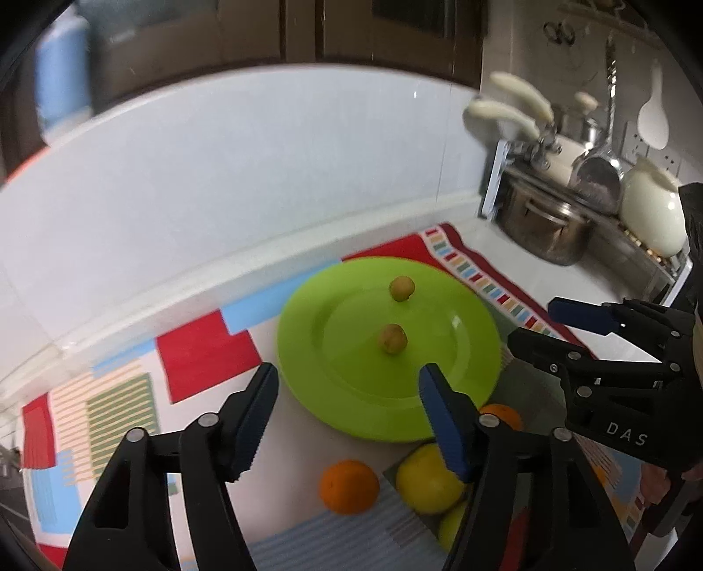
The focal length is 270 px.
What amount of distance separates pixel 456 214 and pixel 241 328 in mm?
388

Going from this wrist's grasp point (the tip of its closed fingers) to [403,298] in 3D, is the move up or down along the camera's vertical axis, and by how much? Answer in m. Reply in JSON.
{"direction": "up", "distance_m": 0.034}

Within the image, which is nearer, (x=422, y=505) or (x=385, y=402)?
(x=422, y=505)

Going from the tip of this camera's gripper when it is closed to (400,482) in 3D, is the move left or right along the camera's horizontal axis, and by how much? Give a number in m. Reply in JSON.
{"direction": "right", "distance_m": 0.034}

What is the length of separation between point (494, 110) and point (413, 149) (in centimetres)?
15.2

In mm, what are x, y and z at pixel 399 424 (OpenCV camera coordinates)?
(39, 98, 189)

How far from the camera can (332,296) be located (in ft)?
0.968

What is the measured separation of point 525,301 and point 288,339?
0.304 metres

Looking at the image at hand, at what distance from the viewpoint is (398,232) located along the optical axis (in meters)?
0.375

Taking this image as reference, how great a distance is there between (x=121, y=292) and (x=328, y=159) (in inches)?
10.56

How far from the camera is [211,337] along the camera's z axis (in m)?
0.256

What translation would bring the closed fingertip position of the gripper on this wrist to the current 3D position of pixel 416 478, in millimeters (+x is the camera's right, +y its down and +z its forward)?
(43, 77, 7)

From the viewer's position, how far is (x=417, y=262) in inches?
12.83

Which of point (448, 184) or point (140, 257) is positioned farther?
point (448, 184)

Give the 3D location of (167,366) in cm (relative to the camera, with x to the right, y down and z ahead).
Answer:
(-18.8, 7.1, 22.9)

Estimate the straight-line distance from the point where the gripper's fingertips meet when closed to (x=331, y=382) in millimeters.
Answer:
99

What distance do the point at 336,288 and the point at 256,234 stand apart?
10.7cm

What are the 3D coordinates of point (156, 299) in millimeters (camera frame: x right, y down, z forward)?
(-208, 2, 239)

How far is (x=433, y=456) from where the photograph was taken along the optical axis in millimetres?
145

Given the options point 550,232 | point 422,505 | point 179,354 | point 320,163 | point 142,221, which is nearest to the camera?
point 422,505

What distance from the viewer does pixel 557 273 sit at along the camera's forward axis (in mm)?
361

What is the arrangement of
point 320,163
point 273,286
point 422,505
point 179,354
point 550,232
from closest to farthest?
point 422,505 → point 179,354 → point 320,163 → point 273,286 → point 550,232

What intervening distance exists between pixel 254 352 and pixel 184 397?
0.087 metres

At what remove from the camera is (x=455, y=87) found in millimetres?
280

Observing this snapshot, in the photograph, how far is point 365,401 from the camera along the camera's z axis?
212mm

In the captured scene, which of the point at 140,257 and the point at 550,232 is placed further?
the point at 550,232

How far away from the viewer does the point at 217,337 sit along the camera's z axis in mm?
257
